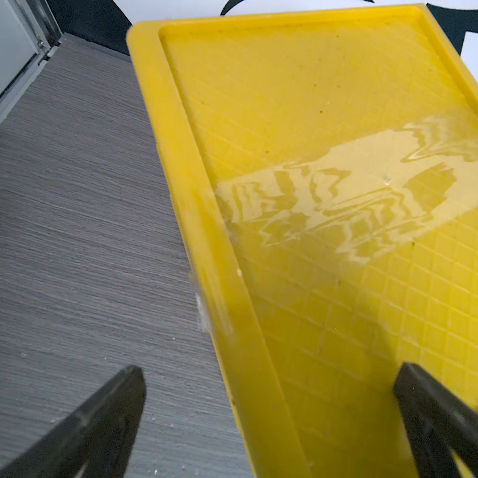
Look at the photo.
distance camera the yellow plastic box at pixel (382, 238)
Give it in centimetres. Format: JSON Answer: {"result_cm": 11.4}
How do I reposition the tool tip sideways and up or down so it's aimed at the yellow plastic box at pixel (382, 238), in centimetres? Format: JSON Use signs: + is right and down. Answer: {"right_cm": 5.0, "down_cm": -3.4}
